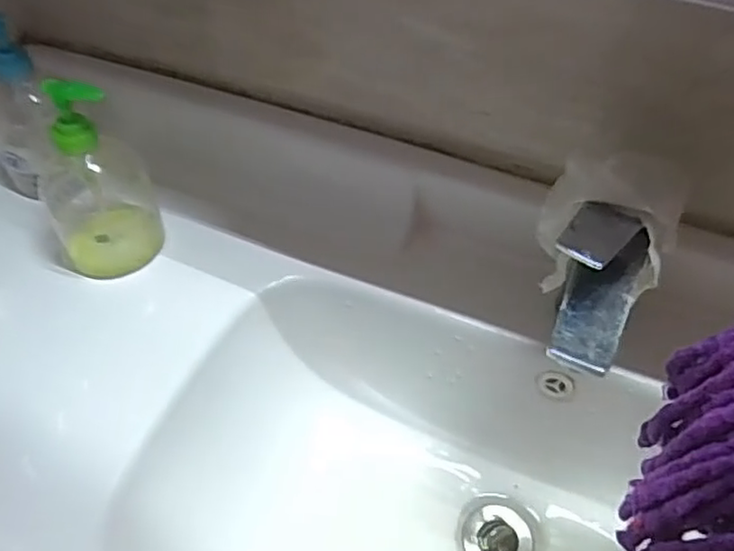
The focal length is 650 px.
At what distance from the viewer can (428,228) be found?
585 mm

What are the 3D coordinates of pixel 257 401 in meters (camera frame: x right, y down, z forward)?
(-0.090, 0.103, 0.537)

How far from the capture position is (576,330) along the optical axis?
0.380 meters

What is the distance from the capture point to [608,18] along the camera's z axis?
463mm

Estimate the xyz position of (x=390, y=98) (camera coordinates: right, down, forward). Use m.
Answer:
(0.020, -0.153, 0.564)

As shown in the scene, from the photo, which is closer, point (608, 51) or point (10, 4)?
point (608, 51)

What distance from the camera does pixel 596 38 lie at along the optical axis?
18.61 inches

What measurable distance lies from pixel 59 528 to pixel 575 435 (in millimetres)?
395

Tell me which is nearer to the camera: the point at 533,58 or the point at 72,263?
the point at 533,58

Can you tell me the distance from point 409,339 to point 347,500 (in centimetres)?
14.3

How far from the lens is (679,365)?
310 mm

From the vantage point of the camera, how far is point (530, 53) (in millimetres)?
488

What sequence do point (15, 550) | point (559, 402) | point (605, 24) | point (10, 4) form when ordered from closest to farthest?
point (15, 550), point (605, 24), point (559, 402), point (10, 4)

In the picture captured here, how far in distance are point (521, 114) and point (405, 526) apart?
13.70 inches

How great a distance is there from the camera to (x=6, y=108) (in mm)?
589

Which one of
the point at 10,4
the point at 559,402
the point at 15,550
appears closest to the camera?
the point at 15,550

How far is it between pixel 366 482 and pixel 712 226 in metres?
0.348

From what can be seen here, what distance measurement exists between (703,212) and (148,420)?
1.504 ft

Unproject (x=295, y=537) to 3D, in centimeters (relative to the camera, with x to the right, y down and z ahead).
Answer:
(-5.5, 20.1, 50.0)

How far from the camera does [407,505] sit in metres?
0.552

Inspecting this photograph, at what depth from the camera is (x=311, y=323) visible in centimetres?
56.8

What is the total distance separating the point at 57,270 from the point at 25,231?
7.8 centimetres
